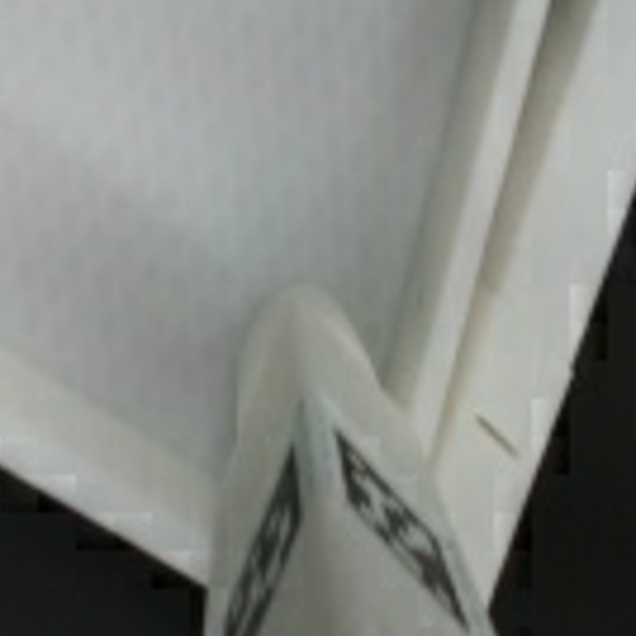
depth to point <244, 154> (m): 0.182
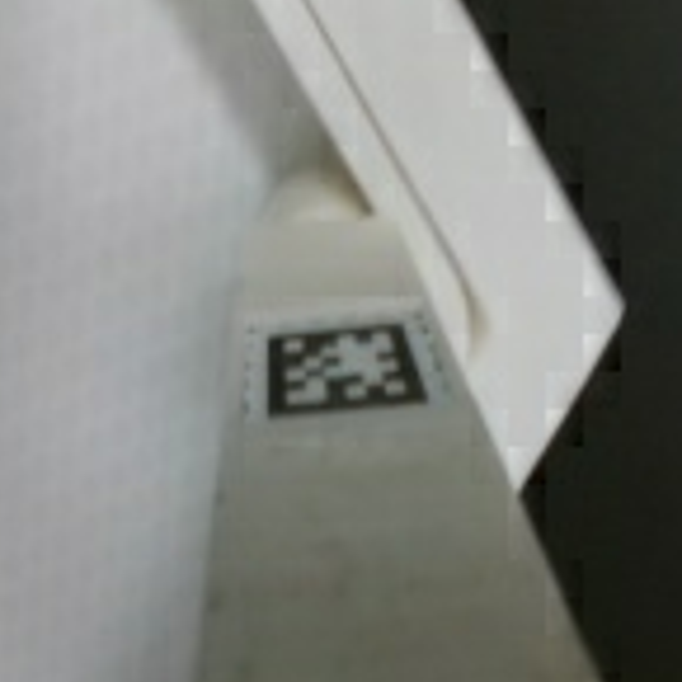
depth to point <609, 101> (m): 0.182
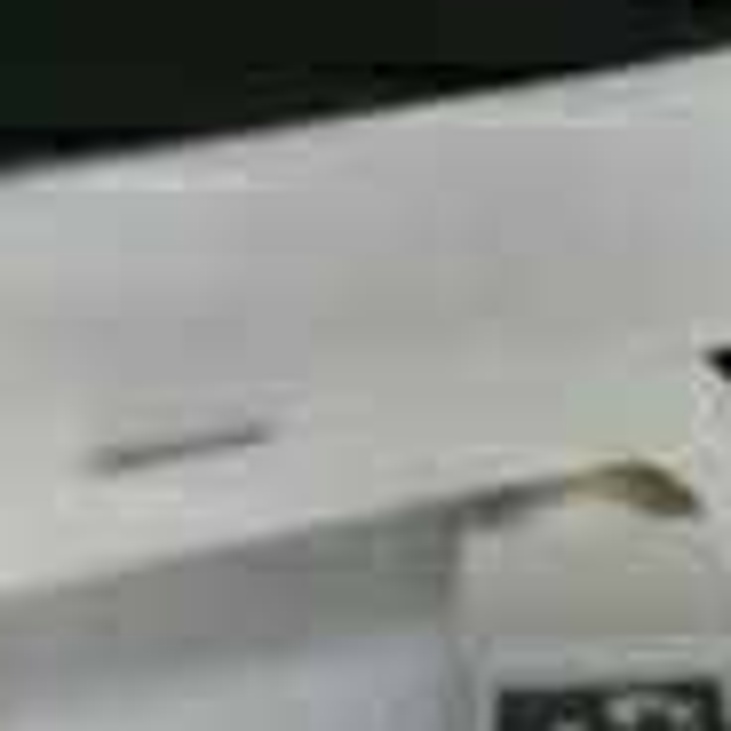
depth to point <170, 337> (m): 0.165
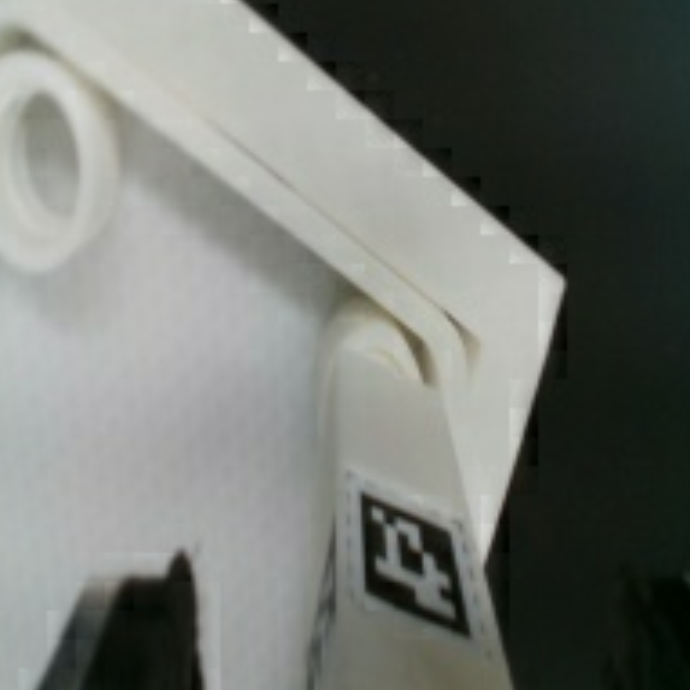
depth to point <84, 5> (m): 0.156
